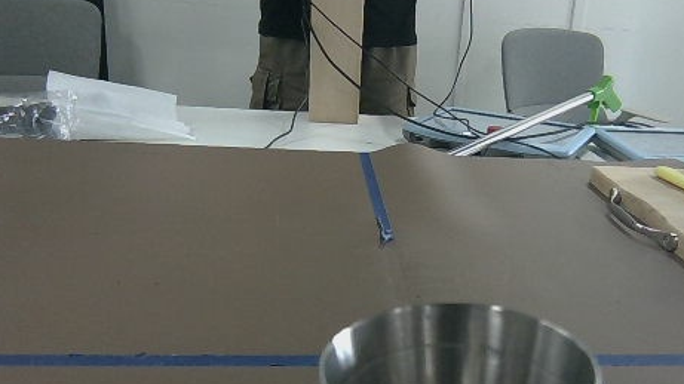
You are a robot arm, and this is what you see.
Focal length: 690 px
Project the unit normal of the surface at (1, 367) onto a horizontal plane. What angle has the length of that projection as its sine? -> 0°
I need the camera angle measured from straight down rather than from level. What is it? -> 72°
